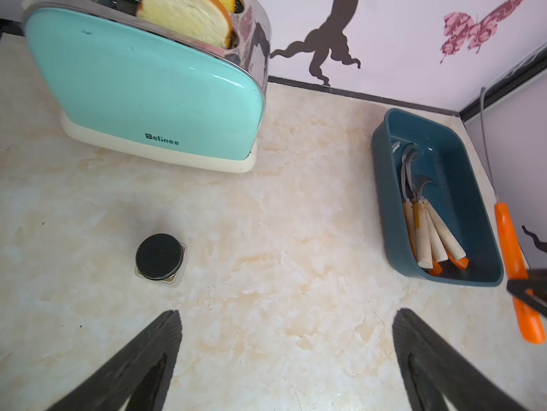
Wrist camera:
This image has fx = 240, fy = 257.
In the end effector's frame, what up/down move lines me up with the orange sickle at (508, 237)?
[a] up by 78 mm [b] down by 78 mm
b
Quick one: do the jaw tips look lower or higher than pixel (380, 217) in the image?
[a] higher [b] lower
b
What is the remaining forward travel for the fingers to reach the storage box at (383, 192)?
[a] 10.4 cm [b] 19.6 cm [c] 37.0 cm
c
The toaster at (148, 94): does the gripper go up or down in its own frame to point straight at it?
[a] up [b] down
a
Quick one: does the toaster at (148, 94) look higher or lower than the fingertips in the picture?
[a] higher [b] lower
a
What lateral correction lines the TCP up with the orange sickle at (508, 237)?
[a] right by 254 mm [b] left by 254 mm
a
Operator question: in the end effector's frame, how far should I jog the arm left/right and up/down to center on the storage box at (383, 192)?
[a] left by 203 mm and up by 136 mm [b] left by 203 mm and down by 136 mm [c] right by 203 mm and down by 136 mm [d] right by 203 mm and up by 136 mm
c
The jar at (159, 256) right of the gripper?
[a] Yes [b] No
b
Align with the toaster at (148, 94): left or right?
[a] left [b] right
a
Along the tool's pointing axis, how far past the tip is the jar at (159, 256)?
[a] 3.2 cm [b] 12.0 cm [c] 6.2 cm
b
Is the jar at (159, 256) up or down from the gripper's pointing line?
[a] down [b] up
a
